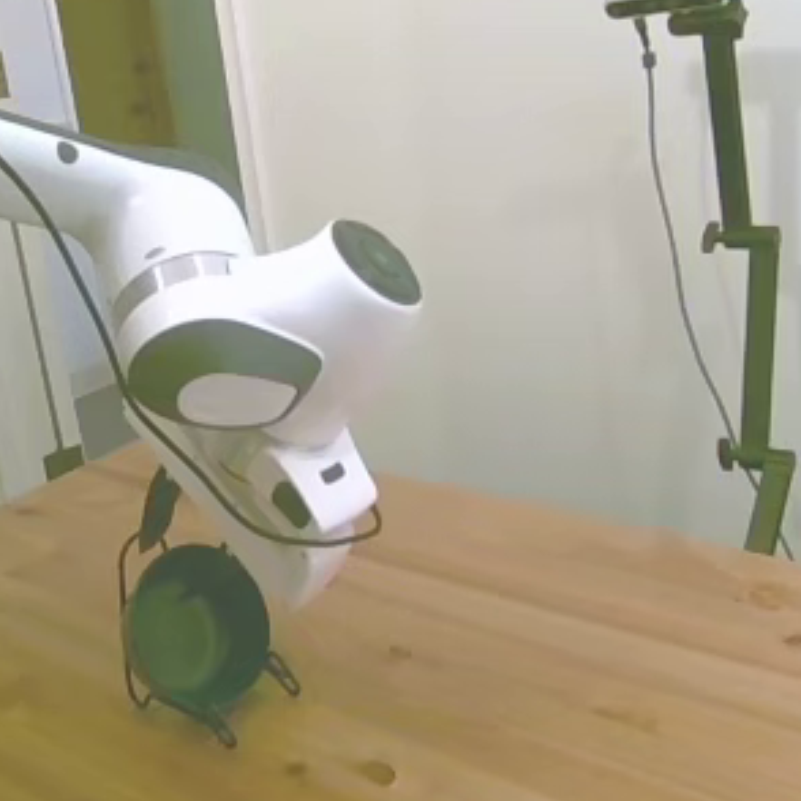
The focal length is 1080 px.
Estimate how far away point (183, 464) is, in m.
0.764
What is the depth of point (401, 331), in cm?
62.9
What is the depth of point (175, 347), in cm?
57.5
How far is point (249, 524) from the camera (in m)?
0.736
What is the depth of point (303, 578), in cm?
70.8
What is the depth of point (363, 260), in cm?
61.1
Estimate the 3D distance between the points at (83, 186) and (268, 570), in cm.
29.2
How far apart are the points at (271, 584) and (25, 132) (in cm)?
34.5
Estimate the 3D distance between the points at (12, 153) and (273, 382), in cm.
18.8
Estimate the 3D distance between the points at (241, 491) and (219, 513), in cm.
2.9
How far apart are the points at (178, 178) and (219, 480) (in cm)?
22.2
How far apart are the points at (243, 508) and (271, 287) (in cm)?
20.5
